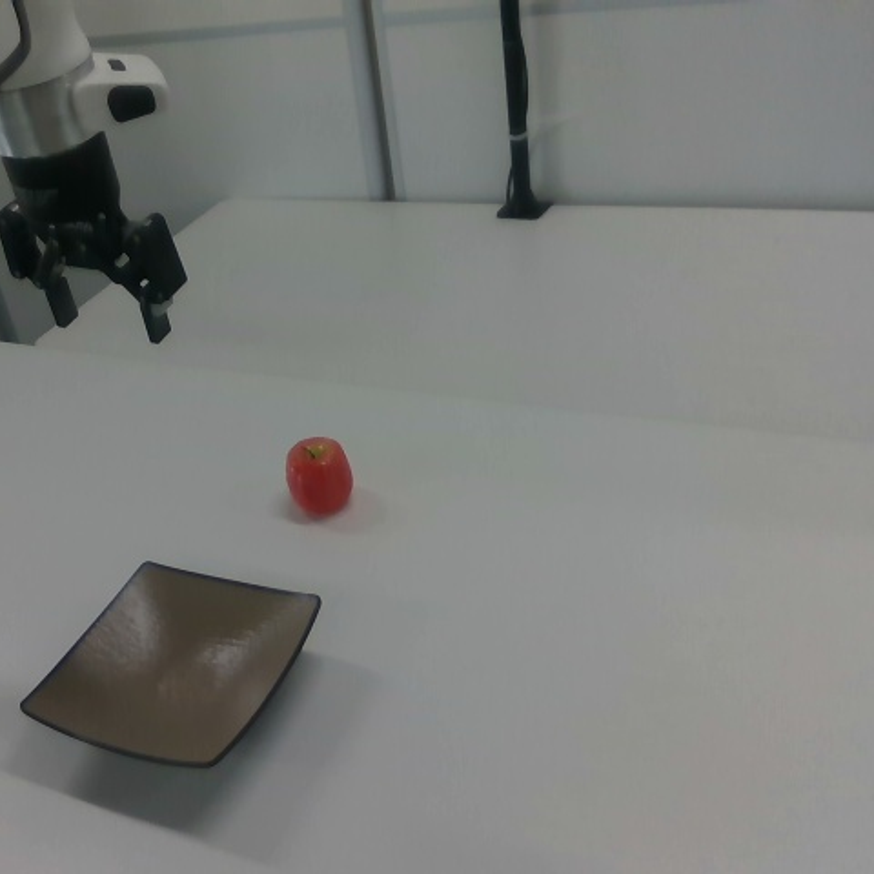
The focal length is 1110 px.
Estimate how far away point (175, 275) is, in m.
0.826
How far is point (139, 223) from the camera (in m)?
0.799
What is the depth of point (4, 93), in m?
0.718
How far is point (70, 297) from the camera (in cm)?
89.9
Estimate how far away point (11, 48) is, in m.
0.666
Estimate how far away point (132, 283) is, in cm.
82.4
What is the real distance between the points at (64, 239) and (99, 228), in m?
0.037
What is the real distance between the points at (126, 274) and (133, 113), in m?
0.119
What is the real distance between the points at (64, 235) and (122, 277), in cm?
5.6
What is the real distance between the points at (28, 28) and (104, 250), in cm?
17.3
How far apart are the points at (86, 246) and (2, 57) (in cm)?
17.4
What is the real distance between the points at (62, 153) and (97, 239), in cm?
6.6
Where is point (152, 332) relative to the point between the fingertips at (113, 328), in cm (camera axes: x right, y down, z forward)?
3.5, 0.6, -3.5
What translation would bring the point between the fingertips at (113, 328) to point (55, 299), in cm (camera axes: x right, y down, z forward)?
-4.6, -2.3, -0.3
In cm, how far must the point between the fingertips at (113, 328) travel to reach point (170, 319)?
5.8
